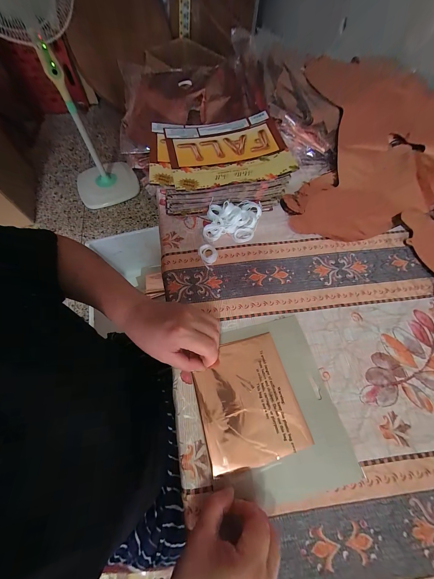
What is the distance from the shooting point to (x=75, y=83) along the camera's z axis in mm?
1458

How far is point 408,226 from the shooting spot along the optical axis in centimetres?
38.4

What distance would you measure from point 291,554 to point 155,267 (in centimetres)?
106.2

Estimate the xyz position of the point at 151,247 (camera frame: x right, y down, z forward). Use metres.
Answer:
(-0.311, -0.198, 0.987)

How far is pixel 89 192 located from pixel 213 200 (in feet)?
4.137

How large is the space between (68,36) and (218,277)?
176.3cm

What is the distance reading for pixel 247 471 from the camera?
9.25 inches

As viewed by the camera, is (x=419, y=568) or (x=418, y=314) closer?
(x=419, y=568)

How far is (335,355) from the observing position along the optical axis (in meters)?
0.295

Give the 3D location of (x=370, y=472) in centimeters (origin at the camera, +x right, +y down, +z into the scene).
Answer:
(17.4, 20.9, 24.1)

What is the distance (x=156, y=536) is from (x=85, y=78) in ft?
7.330

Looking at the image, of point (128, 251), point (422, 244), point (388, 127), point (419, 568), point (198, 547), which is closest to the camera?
point (198, 547)

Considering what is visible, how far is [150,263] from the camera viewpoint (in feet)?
3.551

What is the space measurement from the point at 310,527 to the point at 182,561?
13.7 cm

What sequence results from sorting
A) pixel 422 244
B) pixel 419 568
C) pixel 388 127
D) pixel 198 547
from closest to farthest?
pixel 198 547, pixel 419 568, pixel 422 244, pixel 388 127

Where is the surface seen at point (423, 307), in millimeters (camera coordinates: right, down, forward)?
(310, 27, 327)

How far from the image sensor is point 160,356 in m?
0.253

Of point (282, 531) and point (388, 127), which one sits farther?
point (388, 127)

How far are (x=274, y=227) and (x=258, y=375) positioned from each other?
0.829 ft

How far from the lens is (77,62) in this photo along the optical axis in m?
1.286

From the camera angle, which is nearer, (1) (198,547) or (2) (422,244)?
(1) (198,547)

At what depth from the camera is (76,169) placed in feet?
4.451

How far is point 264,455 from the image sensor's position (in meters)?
0.238
